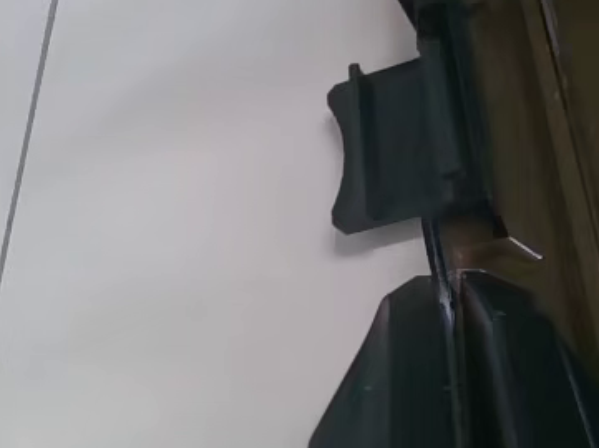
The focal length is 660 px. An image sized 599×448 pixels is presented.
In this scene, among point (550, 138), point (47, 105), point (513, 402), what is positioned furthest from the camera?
point (47, 105)

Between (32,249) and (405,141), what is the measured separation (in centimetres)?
9.4

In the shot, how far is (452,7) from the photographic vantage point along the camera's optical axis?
0.122 m

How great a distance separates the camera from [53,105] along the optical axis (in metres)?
0.181

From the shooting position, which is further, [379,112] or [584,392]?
[379,112]

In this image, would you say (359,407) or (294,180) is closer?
(359,407)

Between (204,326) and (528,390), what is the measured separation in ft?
0.243

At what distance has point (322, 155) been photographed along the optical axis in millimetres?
128

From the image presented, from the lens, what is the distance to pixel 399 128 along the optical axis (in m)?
0.119

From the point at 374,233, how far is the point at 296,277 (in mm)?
17

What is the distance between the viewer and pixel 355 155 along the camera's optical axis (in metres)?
0.120

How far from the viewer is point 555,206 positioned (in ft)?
0.338

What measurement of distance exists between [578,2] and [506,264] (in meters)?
0.054

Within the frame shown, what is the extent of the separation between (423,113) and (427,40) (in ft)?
0.051

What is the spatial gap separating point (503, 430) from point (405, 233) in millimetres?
55

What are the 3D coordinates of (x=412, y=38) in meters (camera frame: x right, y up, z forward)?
(0.022, 0.035, 0.125)

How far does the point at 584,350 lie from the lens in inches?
3.53

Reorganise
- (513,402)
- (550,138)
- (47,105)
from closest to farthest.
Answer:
1. (513,402)
2. (550,138)
3. (47,105)

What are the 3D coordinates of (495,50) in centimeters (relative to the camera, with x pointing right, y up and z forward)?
(3.7, 3.3, 12.1)

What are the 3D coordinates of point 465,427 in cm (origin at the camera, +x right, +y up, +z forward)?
(1.7, -2.1, 6.5)

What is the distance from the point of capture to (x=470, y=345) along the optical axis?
0.075m

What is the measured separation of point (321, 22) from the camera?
0.143 meters

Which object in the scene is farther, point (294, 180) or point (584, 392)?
point (294, 180)
